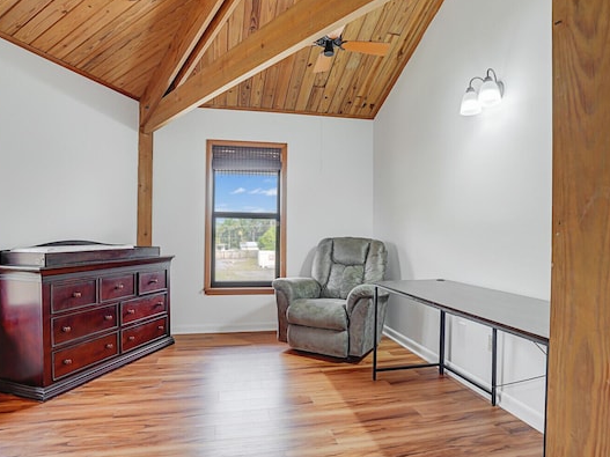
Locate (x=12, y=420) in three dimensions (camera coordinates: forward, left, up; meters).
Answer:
(2.33, 1.72, -1.13)

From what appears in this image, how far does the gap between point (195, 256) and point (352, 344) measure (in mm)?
1952

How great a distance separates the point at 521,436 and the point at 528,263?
0.97 m

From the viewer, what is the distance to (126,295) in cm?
333

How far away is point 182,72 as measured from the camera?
3774 mm

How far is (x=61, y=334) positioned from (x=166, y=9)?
2557 millimetres

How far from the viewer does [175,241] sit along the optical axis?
4.28 metres

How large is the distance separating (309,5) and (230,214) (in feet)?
8.49

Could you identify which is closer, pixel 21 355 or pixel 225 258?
pixel 21 355

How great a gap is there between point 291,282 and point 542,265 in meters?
2.18

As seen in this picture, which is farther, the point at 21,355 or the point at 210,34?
the point at 210,34

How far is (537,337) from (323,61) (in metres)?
2.53

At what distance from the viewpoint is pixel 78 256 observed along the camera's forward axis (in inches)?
114

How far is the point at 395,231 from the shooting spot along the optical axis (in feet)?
13.7

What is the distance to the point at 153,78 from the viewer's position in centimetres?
394

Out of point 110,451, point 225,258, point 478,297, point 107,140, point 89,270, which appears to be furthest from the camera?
point 225,258

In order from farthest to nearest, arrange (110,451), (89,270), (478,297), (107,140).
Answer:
(107,140) > (89,270) > (478,297) > (110,451)

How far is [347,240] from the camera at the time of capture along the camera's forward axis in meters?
4.33

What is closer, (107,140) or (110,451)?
(110,451)

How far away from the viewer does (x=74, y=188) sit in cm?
339

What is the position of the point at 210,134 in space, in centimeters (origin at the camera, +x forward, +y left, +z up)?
(436, 103, 102)

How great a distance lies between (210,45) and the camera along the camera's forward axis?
3599 millimetres

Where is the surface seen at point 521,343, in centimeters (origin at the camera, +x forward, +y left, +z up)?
(247, -131, -70)
